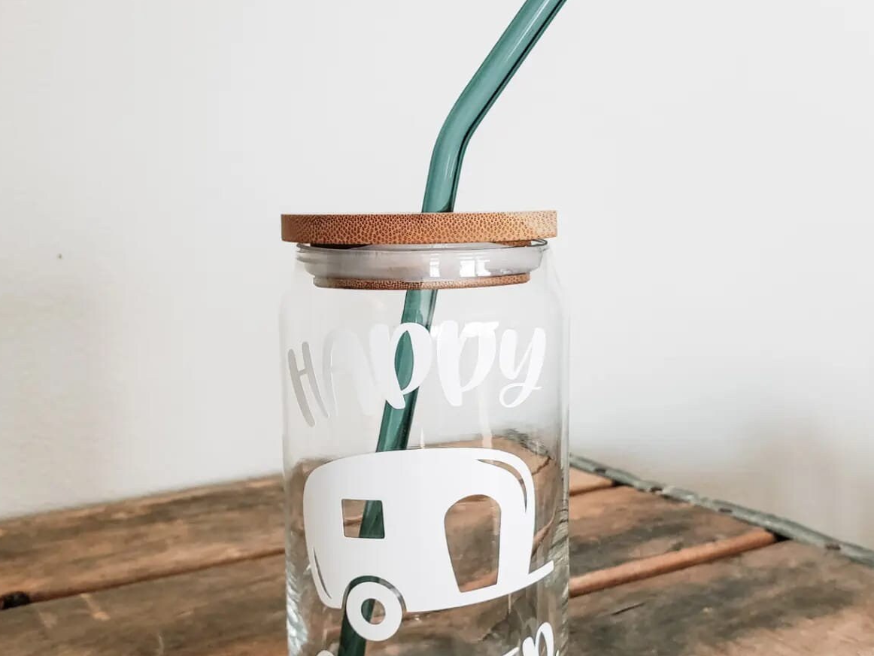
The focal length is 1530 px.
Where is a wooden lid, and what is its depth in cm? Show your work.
Position in the image: (418, 227)
Edges: (281, 229), (554, 227)
Size in pixels = √((554 − 281)² + (229 − 227)²) = 273 px
Real size ≈ 6.6 cm
Depth = focal length × real size / size in pixels = 1530 × 6.6 / 273 = 37.0 cm
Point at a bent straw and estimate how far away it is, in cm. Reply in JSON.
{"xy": [443, 205], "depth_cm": 39.4}
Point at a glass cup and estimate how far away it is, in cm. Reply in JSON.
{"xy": [424, 491], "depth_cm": 38.1}
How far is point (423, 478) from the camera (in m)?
0.38
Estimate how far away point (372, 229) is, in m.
0.37
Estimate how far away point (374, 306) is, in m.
0.40
